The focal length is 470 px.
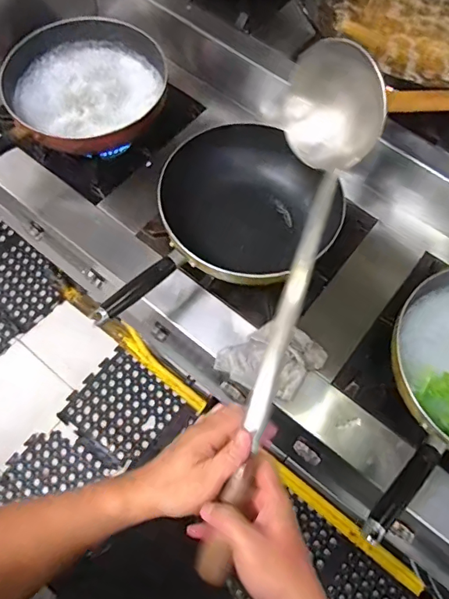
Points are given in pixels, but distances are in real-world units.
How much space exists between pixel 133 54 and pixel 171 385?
0.944 m

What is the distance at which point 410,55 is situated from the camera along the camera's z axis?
75.8cm

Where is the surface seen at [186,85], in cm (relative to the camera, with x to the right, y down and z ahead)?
(-8.3, -46.8, 101.8)

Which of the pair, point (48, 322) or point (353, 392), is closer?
point (353, 392)

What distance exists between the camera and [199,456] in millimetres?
418

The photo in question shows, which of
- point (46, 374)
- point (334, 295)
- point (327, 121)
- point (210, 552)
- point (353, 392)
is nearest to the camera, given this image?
point (210, 552)

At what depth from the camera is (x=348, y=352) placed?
2.396 feet

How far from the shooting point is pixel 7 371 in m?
1.533

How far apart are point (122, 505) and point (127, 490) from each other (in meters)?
0.013

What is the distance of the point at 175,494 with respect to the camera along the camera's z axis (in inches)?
15.96

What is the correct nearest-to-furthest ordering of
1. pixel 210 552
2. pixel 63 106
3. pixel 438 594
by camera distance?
pixel 210 552, pixel 63 106, pixel 438 594

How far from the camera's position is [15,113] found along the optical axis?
2.708 ft

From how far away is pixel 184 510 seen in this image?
40.4 centimetres

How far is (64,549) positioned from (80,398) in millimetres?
1138

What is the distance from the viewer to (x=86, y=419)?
1441 mm

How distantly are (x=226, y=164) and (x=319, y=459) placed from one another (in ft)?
1.671

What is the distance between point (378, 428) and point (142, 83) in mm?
733

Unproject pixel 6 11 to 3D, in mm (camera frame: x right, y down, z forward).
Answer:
(-416, -549, 885)

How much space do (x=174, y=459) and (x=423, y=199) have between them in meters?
0.799

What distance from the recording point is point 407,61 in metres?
0.753

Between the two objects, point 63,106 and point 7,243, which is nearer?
point 63,106

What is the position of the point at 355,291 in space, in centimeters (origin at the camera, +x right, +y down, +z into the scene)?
(21.7, -1.3, 77.1)

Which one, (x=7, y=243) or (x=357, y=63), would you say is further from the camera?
(x=7, y=243)
